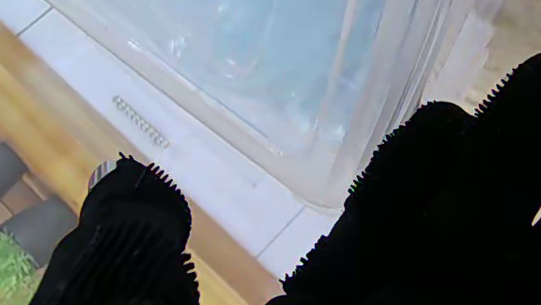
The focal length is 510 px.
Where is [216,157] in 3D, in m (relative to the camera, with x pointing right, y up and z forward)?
(-0.050, -0.004, 0.518)

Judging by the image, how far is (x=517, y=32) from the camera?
0.739 feet

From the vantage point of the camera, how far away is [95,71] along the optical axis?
56.4cm

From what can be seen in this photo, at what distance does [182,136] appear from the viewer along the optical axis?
530 mm

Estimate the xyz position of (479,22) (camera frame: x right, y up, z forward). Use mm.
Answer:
(103, 64, 239)

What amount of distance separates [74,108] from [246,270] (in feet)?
0.795

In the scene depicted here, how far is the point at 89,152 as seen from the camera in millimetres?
526

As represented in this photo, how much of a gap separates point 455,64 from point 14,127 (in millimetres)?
437

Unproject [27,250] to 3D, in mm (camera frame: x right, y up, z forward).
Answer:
(-201, -81, 471)

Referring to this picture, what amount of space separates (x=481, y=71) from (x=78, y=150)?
1.309ft

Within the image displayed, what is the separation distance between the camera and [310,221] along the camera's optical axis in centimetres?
48.7

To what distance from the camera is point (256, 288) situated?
0.463 meters

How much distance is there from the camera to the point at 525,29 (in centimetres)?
22.0

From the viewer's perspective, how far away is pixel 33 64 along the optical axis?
570mm

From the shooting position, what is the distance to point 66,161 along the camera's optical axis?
0.520 m
